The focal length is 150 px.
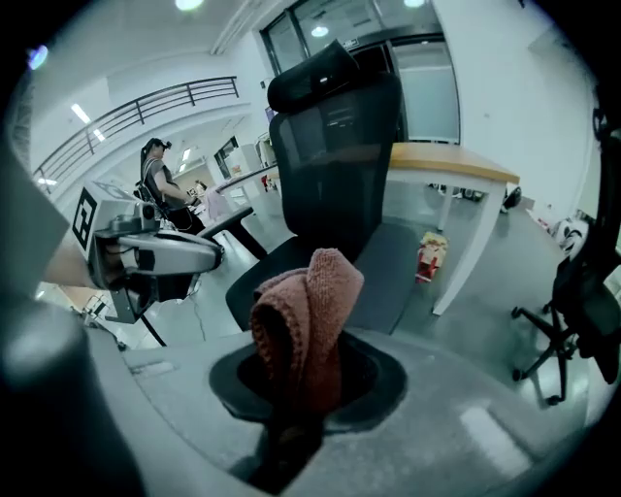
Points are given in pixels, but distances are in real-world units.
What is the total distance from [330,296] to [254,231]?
2144 mm

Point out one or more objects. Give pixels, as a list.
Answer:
- folded reddish cloth [306,315]
- person [155,181]
- wooden-topped desk [457,164]

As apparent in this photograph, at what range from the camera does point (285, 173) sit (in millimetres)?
564

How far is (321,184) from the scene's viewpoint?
0.49 m

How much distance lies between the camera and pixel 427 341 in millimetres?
574

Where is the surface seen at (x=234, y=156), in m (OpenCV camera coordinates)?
(-2.458, -3.028, 3.860)

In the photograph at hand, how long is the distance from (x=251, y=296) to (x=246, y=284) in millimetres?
68

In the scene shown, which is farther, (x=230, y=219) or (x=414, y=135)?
(x=414, y=135)

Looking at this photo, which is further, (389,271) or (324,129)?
(324,129)

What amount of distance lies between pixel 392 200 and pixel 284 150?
1.69 metres

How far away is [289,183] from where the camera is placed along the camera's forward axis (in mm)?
574

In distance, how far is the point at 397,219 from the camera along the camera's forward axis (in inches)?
54.62

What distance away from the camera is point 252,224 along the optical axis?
88.32 inches

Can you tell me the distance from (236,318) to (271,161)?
12.531 feet

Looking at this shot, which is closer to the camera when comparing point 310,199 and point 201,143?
point 310,199

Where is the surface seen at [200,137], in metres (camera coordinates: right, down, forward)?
(-3.372, -3.478, 3.124)

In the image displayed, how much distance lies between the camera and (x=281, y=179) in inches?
23.13

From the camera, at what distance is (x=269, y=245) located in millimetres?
1626
